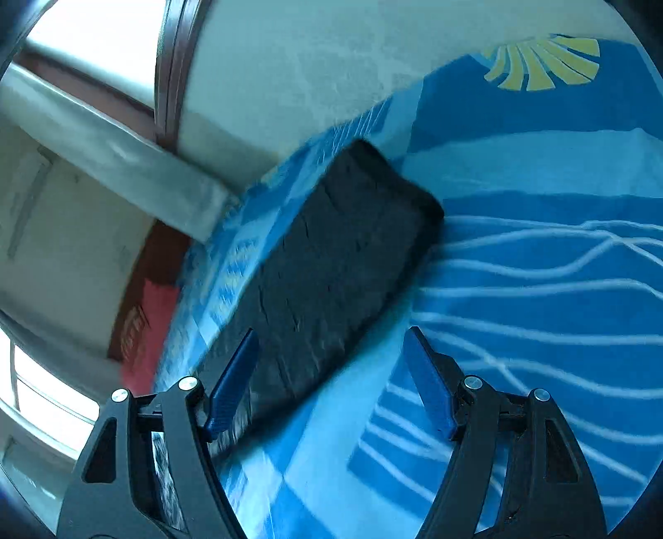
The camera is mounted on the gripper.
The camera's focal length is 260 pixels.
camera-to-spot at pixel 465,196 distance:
12.3 centimetres.
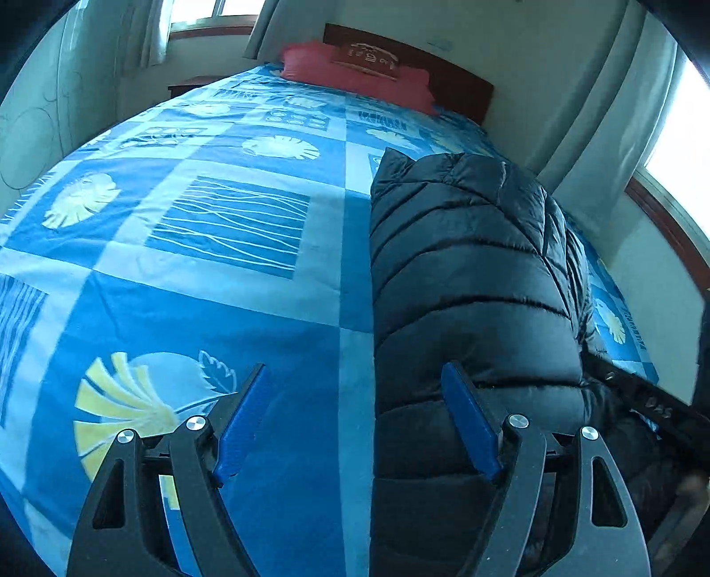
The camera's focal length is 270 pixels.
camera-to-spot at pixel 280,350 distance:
19.3 centimetres.
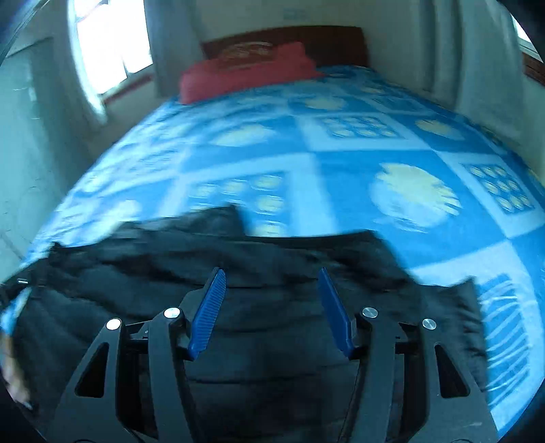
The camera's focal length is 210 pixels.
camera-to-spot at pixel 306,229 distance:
22.2 centimetres.
